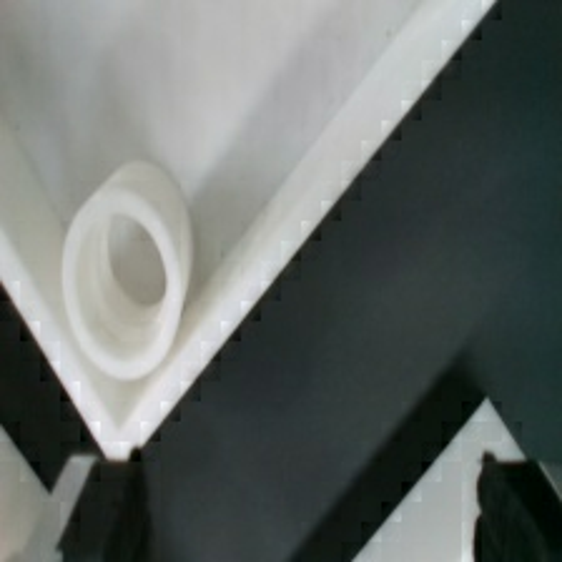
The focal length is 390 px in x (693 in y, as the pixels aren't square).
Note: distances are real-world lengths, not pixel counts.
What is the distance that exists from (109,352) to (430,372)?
0.133 metres

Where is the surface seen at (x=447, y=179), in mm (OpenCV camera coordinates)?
(64, -22, 158)

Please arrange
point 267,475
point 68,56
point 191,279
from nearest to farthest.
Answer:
point 68,56
point 191,279
point 267,475

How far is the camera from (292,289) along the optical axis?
16.2 cm

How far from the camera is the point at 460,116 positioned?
15.2 centimetres

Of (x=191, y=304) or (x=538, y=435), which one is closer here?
(x=191, y=304)

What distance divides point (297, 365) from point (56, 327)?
0.092m

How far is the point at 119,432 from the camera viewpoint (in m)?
0.156

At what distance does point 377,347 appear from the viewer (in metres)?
0.170

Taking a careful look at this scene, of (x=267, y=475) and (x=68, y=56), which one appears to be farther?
(x=267, y=475)

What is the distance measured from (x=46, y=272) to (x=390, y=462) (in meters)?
0.147

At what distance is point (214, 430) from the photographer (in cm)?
17.1

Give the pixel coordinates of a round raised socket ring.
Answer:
(126,264)

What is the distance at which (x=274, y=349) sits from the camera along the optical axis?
0.166m

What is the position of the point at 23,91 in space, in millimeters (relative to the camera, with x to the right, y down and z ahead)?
(-89, -35, 135)

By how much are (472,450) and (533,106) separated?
8.8 centimetres

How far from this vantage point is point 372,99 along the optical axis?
14.3cm

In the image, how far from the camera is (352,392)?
0.173 meters
